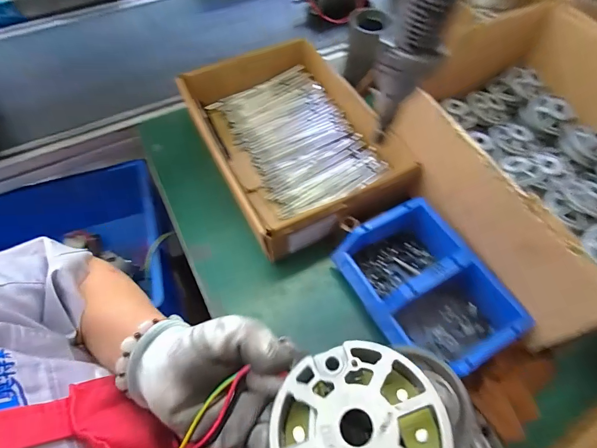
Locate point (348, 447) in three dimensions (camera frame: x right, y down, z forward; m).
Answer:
(0.022, 0.098, 0.152)

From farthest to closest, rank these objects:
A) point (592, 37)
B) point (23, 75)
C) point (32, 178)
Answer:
point (23, 75)
point (32, 178)
point (592, 37)

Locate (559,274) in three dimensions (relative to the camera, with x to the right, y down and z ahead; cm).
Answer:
(28.2, 5.5, 37.2)

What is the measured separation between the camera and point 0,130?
661 millimetres

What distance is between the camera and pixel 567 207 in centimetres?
54.3

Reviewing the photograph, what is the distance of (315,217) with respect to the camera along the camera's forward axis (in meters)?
0.471

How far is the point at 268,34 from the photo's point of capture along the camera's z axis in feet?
3.111

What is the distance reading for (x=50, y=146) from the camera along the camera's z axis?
65.2 centimetres

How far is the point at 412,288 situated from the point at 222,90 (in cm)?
51.1

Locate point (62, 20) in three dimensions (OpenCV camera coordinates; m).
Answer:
(-0.624, -0.538, 0.914)

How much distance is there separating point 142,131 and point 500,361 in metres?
0.736

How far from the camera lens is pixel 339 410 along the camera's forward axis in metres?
0.162

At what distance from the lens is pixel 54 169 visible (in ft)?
2.292

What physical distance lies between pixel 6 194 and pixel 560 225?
0.939 meters

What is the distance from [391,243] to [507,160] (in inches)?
9.84

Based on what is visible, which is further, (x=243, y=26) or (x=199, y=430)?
(x=243, y=26)

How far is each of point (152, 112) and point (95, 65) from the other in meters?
0.333

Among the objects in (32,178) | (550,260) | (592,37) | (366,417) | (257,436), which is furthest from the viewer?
(32,178)

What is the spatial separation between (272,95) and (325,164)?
195 mm

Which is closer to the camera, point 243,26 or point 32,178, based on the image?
point 32,178

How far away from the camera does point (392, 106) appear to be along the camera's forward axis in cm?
30.1

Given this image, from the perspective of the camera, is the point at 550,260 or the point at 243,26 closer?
the point at 550,260

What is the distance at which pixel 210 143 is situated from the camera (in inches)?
20.18
